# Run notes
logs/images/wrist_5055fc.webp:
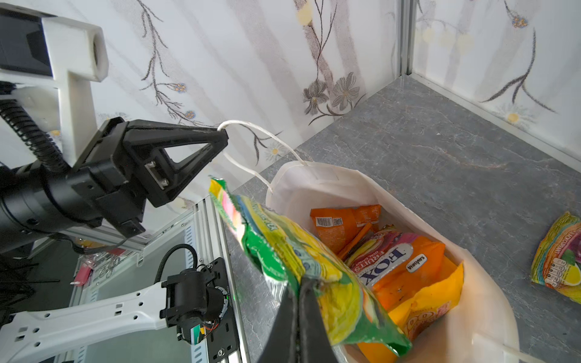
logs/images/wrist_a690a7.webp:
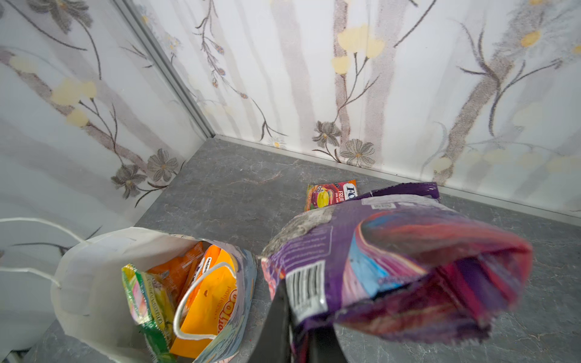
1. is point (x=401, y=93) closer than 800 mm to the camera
yes
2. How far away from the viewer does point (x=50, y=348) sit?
about 481 mm
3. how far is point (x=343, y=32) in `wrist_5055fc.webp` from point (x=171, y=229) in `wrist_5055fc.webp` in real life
about 752 mm
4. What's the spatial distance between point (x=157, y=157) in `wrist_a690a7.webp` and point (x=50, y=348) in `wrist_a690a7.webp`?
about 489 mm
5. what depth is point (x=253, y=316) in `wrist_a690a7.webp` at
about 438 mm
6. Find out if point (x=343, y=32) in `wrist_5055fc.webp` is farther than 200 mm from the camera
yes
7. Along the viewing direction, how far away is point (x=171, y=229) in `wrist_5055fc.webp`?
about 687 mm
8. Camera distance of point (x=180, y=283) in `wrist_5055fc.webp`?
about 391 mm
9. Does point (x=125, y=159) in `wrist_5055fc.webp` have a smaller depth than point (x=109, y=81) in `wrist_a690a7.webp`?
yes
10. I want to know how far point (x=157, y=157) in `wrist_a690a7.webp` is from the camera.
about 673 mm
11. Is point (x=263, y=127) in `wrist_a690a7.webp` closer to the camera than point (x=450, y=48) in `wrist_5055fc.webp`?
no
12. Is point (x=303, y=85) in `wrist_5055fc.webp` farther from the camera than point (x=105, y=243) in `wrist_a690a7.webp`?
yes
